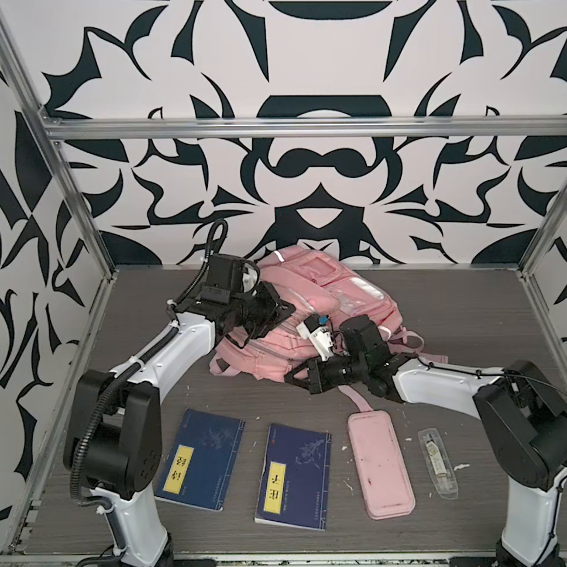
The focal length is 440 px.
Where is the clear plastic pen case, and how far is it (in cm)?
(443, 476), 86.5 cm
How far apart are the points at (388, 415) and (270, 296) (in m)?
0.364
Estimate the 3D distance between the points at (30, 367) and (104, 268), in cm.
39.5
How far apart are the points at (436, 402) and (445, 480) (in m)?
0.298
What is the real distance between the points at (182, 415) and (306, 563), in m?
0.376
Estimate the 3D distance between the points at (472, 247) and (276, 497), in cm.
86.3
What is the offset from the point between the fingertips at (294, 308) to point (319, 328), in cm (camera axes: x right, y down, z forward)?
4.9, 3.9, -6.1
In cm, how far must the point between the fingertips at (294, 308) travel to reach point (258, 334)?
10.5
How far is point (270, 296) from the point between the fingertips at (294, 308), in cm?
10.8
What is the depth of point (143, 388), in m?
0.498
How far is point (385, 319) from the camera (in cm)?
105.9
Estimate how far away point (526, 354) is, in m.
1.047
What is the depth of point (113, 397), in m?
0.529
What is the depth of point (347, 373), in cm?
81.1
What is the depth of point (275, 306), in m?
0.804
